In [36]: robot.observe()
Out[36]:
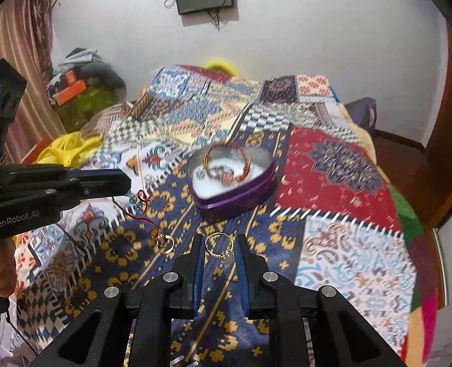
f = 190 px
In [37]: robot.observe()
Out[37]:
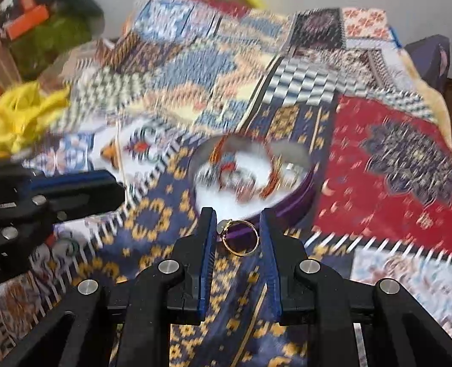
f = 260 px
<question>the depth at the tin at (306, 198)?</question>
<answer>0.186 meters</answer>
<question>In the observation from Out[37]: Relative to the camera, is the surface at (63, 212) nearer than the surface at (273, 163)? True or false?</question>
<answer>true</answer>
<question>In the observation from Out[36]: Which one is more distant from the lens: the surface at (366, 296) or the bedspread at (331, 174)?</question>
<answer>the bedspread at (331, 174)</answer>
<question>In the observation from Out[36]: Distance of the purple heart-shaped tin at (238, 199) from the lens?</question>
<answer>0.180 meters</answer>
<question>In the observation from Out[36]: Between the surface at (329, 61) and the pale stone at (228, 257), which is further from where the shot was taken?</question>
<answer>the surface at (329, 61)</answer>
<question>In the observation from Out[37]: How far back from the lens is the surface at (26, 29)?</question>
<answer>1.007 meters</answer>
